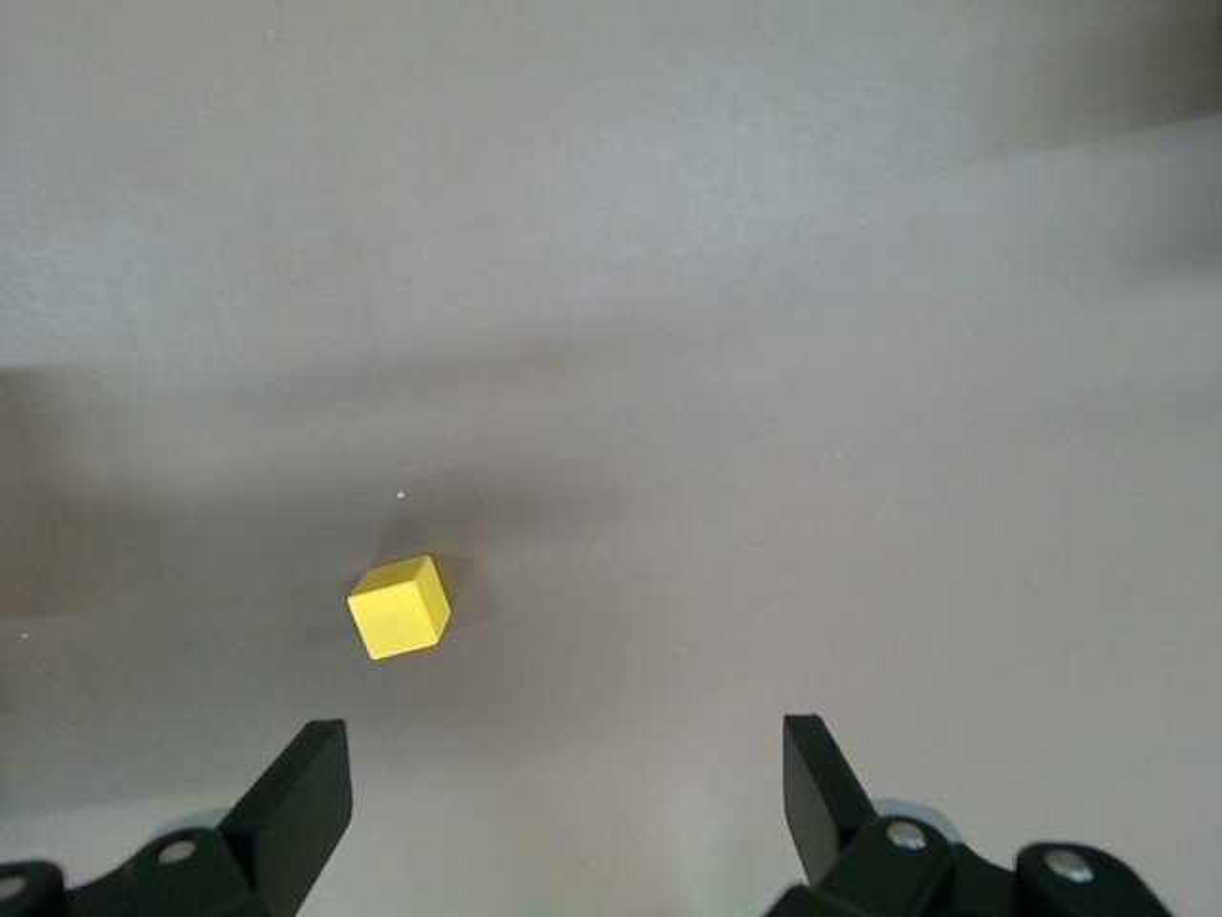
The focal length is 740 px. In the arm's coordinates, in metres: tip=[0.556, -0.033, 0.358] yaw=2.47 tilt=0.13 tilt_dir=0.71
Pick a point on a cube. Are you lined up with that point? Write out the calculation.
Cube: pixel (398, 604)
Spot straight below the gripper: (607, 422)
Offset right in the picture ≈ -0.138 m
Offset up in the picture ≈ -0.112 m
Picture right, in the arm's axes = (cos(yaw), sin(yaw)) = (cos(2.47), sin(2.47)) = (-0.783, 0.622)
Picture up, in the arm's axes = (-sin(yaw), cos(yaw)) = (-0.622, -0.783)
Move = offset right × picture right + offset up × picture up = -0.138 × (-0.783, 0.622) + (-0.112) × (-0.622, -0.783) = (0.178, 0.002) m
Target = tip + move = (0.556, -0.033) + (0.178, 0.002) = (0.734, -0.031) m
Distance to move = √(0.178² + 0.002²) = 0.178 m
Lined up (within 0.02 m)? 0.178 ≥ 0.02, so no
